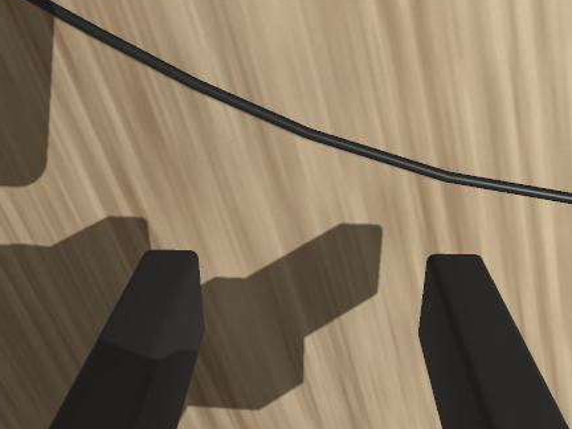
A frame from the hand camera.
Depth estimate for the spot at column 472, row 43, please. No need to be exact. Answer: 15 centimeters.
Depth estimate for the spot at column 240, row 205, please. No need to be exact. Answer: 18 centimeters.
Depth estimate for the spot at column 399, row 421, please. No need to be exact. Answer: 20 centimeters.
Depth estimate for the spot at column 306, row 25, please. No need to be exact. Answer: 15 centimeters.
